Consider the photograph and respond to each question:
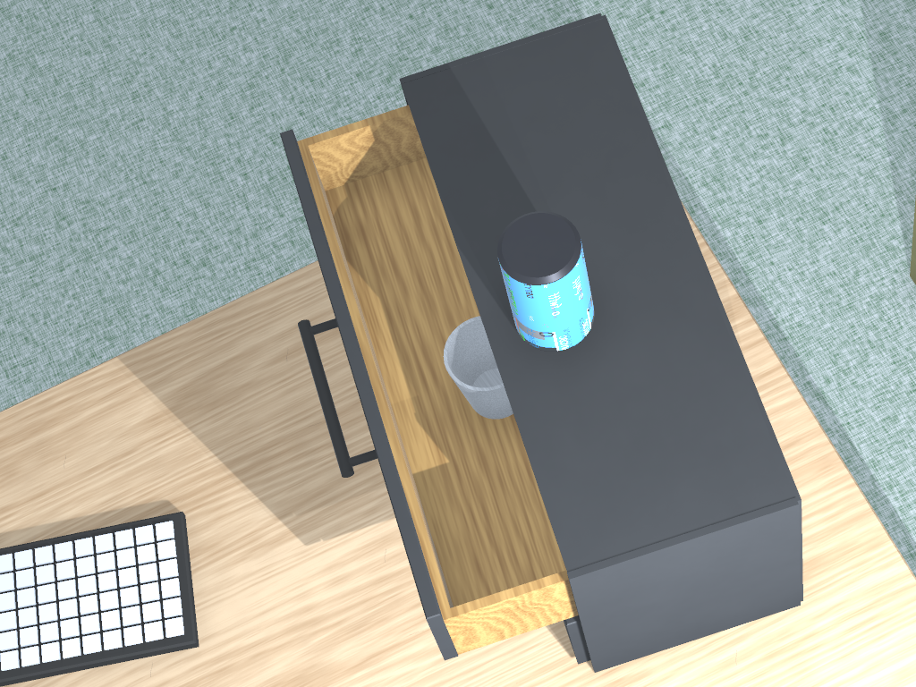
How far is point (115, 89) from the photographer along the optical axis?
10.157 feet

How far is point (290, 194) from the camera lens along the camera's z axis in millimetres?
2974

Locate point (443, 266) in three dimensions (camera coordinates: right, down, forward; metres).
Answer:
(-0.013, -0.070, 1.985)

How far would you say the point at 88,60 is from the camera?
3127 mm

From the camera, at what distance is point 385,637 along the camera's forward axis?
6.414ft

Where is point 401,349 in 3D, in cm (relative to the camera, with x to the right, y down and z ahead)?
(-5.0, 0.5, 195.2)

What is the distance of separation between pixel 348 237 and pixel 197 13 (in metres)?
1.214

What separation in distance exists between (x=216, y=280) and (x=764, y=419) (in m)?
1.308

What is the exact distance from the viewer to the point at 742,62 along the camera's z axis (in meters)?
2.967

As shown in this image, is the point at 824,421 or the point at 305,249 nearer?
the point at 824,421

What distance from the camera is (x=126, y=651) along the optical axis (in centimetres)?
196.9

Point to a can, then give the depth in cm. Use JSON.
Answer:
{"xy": [547, 280], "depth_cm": 170.5}

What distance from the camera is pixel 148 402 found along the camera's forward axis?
6.885 feet

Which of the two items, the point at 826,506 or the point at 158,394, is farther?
the point at 158,394

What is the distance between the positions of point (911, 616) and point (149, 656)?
2.202 feet

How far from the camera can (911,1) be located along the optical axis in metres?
2.973

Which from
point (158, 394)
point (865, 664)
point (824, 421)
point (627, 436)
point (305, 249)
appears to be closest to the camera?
point (627, 436)

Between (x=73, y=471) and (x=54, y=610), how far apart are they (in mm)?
146
